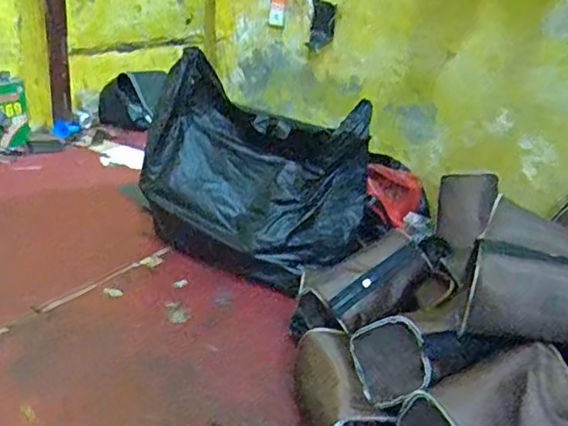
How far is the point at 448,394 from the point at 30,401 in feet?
2.29

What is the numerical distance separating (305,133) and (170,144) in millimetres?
385

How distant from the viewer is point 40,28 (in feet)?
8.48

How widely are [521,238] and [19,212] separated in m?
1.49

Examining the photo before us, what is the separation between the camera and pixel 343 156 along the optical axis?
1.44m

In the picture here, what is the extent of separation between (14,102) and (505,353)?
2229 mm

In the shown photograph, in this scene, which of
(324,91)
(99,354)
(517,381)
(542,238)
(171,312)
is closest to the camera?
(517,381)

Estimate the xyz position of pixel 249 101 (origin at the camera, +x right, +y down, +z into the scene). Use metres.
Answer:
(-0.119, -0.386, 2.039)

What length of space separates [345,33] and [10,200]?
1.19 m

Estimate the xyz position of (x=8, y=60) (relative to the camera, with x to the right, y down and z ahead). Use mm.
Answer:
(-1187, -656, 2526)

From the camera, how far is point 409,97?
5.556ft

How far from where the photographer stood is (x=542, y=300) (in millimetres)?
892

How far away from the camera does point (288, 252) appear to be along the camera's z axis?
143.3 centimetres

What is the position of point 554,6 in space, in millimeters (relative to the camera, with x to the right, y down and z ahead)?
(578, -442, 1258)

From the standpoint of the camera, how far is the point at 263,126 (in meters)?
1.57

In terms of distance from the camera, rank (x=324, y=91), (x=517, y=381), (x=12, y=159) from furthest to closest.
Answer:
(x=12, y=159) > (x=324, y=91) > (x=517, y=381)

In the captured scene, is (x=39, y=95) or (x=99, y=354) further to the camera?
(x=39, y=95)

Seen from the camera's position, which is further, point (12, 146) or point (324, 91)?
point (12, 146)

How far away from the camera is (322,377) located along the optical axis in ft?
3.31

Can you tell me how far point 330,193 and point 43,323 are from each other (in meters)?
0.72

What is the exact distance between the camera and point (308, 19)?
184.3 cm

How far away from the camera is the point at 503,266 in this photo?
86.4cm
